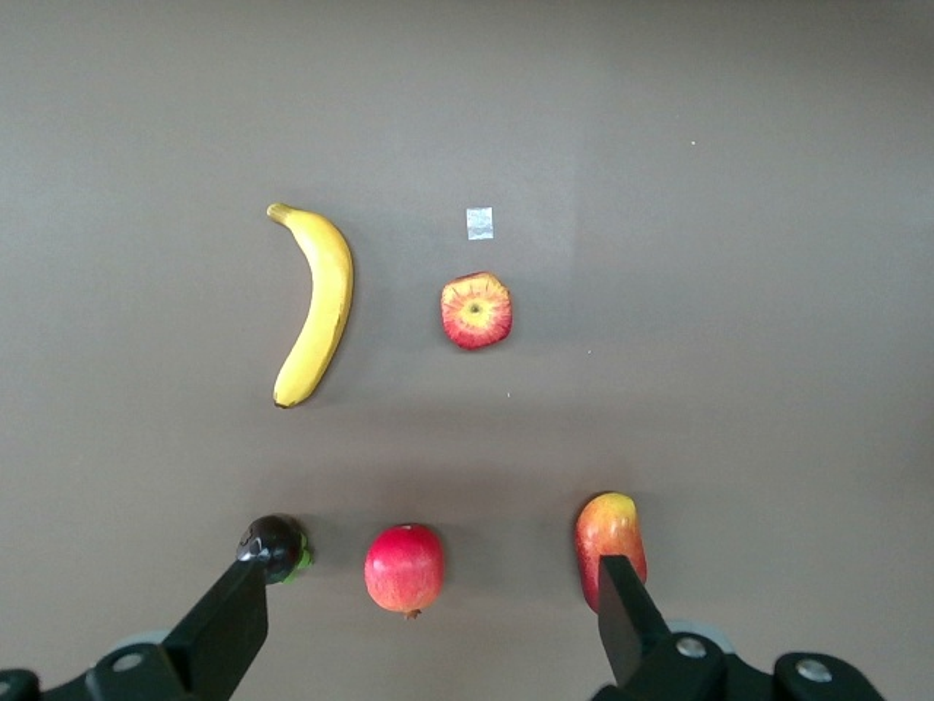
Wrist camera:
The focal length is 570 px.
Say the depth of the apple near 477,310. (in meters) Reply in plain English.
The estimated depth of the apple near 477,310 from the camera is 0.49 m.
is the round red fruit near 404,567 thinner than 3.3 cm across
No
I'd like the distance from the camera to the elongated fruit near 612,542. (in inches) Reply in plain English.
The camera is separated from the elongated fruit near 612,542 by 21 in.
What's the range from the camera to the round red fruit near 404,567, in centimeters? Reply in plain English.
The distance from the camera to the round red fruit near 404,567 is 51 cm.
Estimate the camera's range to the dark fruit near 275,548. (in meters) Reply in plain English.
Looking through the camera, the dark fruit near 275,548 is about 0.52 m away.
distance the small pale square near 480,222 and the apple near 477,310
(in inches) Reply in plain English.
distance from the small pale square near 480,222 to the apple near 477,310 is roughly 4 in
